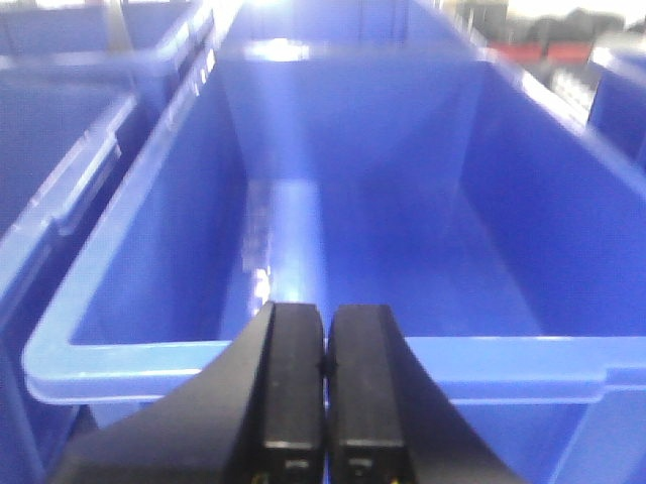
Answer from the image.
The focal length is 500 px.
Question: Looking at this photo, what's the depth of the deep blue bin at pixel (120, 301)?
Answer: 26.7 centimeters.

Question: Distance of the point at (532, 270) relative to the deep blue bin at pixel (120, 301)?
Answer: 36.4 centimeters.

Question: Give me the direct distance from the point at (561, 280) to the point at (574, 469).
Answer: 18.6 centimeters.

